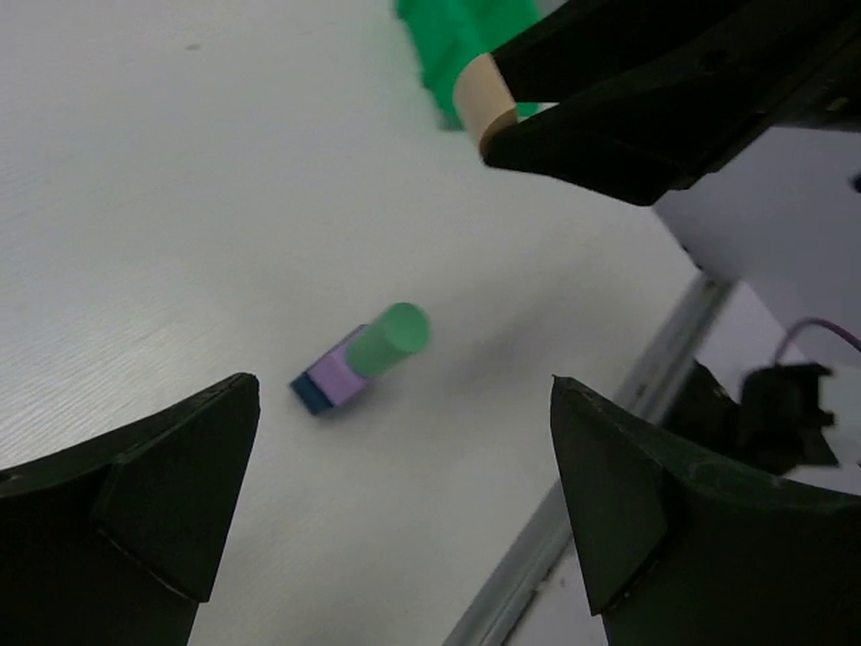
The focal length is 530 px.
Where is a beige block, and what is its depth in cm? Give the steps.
Position in the image: (484, 101)
Opposite edges: (459, 115), (509, 90)
Size in the image = √((509 − 459)² + (115 − 90)²) = 56 px
True size ≈ 2.2 cm
Distance from the camera = focal length × true size / size in the image = 530 × 2.2 / 56 = 20.8 cm
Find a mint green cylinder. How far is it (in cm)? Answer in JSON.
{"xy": [392, 337], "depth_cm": 28.5}
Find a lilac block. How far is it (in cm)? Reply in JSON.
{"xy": [337, 380], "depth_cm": 33.5}
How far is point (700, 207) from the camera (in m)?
0.692
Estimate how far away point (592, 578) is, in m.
0.111
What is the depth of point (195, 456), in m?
0.110
